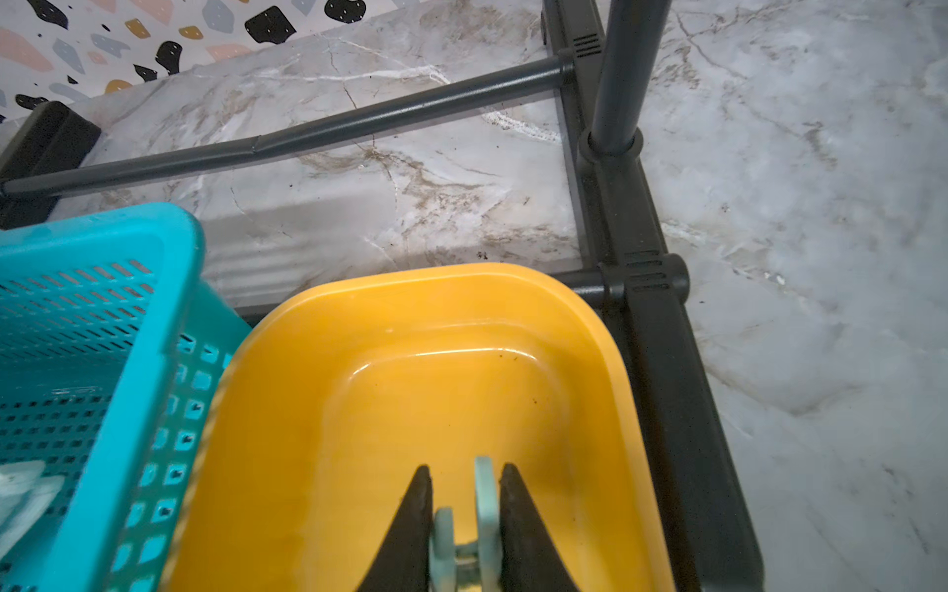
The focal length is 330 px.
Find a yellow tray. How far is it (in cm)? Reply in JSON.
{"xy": [436, 366], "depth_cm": 18.7}
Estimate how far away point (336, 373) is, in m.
0.188
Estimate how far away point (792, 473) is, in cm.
14.0
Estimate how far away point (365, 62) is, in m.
0.333
